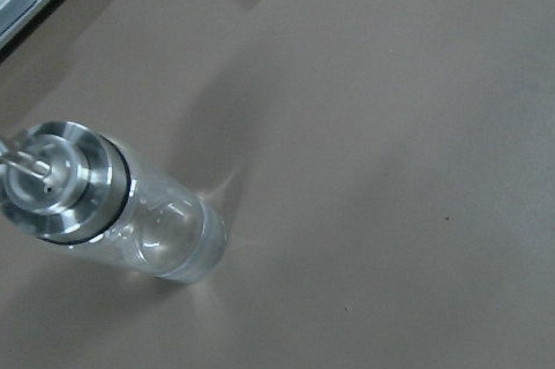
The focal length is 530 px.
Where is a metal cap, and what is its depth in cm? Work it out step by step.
Position in the image: (69, 206)
Edges: (32, 233), (93, 133)
Size in the image = √((93 − 32)² + (233 − 133)²) = 117 px
Physical size ≈ 4.9 cm
Distance = focal length × physical size / size in the image = 530 × 4.9 / 117 = 22.2 cm
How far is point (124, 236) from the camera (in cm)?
25.0
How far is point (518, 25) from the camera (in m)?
0.400
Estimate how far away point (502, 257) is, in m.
0.372
